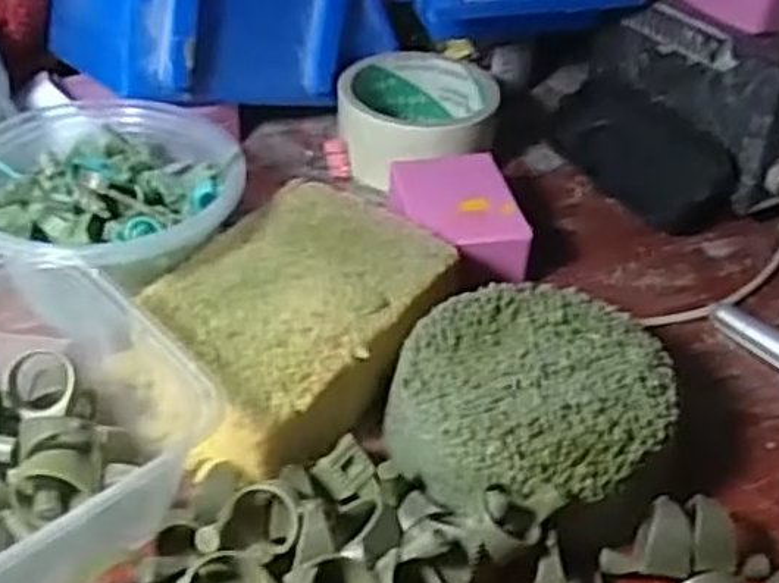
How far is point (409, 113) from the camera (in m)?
0.476
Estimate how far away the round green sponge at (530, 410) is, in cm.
33.8
